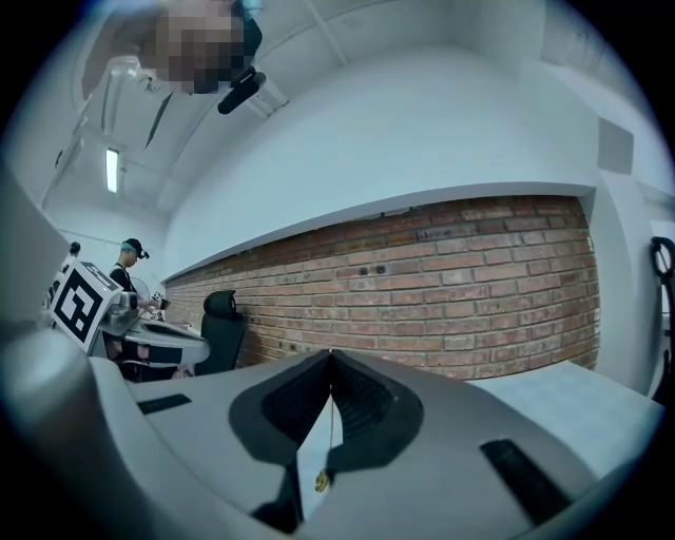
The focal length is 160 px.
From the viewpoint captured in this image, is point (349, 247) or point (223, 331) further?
point (223, 331)

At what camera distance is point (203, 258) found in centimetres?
109.5

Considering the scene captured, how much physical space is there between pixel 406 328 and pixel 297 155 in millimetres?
980

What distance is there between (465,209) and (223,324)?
1.33 meters

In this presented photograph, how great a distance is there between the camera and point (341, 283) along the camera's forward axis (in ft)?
2.23

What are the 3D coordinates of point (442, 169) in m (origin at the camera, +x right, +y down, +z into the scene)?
(0.354, -0.344, 0.424)

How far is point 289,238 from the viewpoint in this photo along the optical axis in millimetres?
849

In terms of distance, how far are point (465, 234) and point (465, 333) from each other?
356mm

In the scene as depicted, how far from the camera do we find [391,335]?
22.01 inches

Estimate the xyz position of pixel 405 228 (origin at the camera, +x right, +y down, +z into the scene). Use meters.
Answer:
(0.271, -0.171, 0.591)

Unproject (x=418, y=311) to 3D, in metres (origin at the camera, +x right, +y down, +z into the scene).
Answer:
(0.293, 0.145, 0.532)

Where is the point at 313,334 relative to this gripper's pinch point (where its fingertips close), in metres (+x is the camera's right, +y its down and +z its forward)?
(-0.100, 0.239, 0.596)

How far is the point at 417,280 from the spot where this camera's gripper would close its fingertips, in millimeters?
536

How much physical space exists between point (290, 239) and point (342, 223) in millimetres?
310

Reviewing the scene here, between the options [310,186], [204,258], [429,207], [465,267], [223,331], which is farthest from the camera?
[204,258]

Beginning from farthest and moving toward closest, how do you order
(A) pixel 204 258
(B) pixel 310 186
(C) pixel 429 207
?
(A) pixel 204 258 > (B) pixel 310 186 > (C) pixel 429 207

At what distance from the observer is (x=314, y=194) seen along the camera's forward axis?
0.64 m

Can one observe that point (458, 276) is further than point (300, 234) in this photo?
No

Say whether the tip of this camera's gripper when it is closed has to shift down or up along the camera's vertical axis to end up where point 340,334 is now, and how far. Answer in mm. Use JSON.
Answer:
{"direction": "down", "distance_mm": 215}

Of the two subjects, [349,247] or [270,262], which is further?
[270,262]

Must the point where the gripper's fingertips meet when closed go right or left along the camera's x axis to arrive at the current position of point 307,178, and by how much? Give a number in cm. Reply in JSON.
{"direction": "left", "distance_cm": 13.0}

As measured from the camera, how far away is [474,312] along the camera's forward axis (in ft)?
1.45

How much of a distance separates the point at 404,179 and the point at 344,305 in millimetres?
530

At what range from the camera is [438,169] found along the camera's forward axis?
16.95 inches

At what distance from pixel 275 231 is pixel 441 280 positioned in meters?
0.74

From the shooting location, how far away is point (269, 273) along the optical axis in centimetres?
88.3

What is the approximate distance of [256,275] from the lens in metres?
0.93
